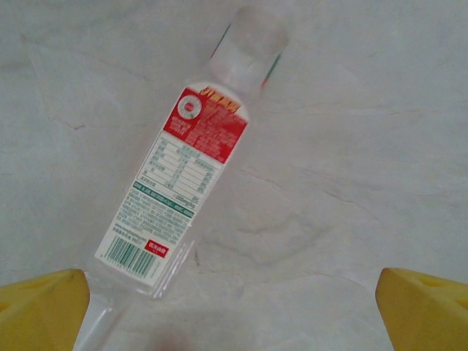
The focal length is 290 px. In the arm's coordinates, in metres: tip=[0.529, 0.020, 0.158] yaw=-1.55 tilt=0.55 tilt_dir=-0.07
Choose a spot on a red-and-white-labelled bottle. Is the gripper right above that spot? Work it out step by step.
Red-and-white-labelled bottle: pixel (191, 186)
Spot straight below the gripper: (221, 237)
Offset right in the image ≈ -0.018 m
Offset up in the image ≈ 0.035 m
Image right, in the arm's axes = (cos(yaw), sin(yaw)) = (cos(-1.55), sin(-1.55)) = (0.021, -1.000)
Image up, in the arm's axes = (-sin(yaw), cos(yaw)) = (1.000, 0.021)
Move = offset right × image right + offset up × image up = -0.018 × (0.021, -1.000) + 0.035 × (1.000, 0.021) = (0.035, 0.019) m
Target = tip + move = (0.529, 0.020) + (0.035, 0.019) = (0.564, 0.039) m
Length of the move = √(0.035² + 0.019²) = 0.040 m
Lined up (within 0.02 m)? 0.040 ≥ 0.02, so no
